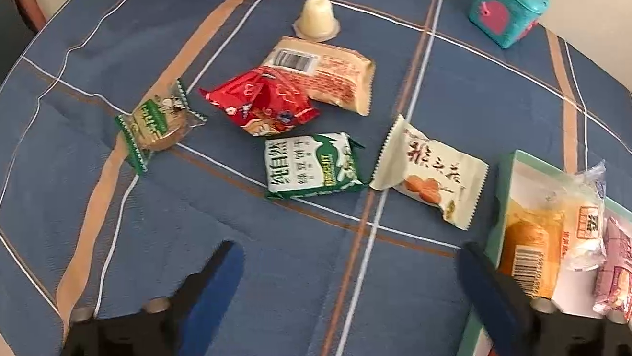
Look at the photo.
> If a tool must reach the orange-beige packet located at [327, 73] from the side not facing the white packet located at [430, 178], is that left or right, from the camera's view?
Left.
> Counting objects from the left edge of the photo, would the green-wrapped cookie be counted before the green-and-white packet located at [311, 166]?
Yes.
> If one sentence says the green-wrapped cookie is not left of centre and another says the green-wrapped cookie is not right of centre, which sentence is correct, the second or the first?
The second.
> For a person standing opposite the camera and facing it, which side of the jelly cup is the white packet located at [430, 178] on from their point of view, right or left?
Left.
